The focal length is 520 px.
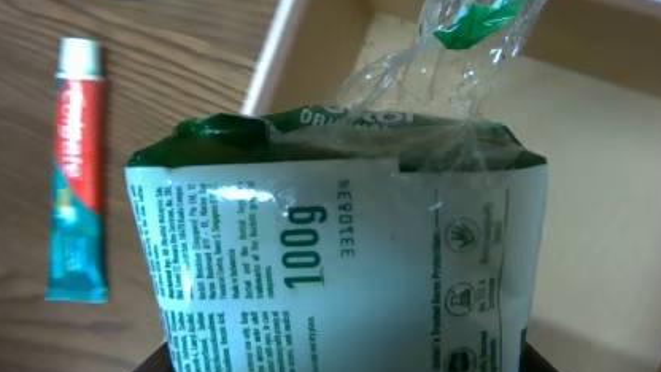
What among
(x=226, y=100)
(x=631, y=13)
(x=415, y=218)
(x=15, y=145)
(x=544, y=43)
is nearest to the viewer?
(x=415, y=218)

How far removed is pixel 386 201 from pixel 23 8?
335mm

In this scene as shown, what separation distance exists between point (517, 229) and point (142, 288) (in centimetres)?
27.0

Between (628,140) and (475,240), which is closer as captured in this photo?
(475,240)

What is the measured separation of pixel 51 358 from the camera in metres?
0.310

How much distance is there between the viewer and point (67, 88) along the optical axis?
0.919ft

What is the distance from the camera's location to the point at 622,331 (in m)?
0.235

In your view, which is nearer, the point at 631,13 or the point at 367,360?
the point at 367,360

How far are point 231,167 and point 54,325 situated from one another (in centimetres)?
30.0

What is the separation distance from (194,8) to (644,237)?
0.258m

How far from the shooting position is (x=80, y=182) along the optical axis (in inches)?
11.26

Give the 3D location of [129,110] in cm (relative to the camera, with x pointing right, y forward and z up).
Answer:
(-11.5, 29.7, 4.3)

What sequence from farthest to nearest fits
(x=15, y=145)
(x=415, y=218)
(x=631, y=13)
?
(x=15, y=145)
(x=631, y=13)
(x=415, y=218)

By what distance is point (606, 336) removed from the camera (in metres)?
0.237

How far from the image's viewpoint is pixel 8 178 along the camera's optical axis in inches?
12.46

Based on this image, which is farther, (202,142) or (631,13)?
(631,13)

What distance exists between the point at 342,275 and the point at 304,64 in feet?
0.449

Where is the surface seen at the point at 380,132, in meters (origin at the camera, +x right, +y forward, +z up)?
(0.007, 0.071, 0.007)

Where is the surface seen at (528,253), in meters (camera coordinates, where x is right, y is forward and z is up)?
(0.026, 0.066, -0.009)

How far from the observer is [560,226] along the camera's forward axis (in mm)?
241

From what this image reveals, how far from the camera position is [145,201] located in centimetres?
6.6

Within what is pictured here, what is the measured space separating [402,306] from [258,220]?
22 mm

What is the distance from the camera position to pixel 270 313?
0.068 metres
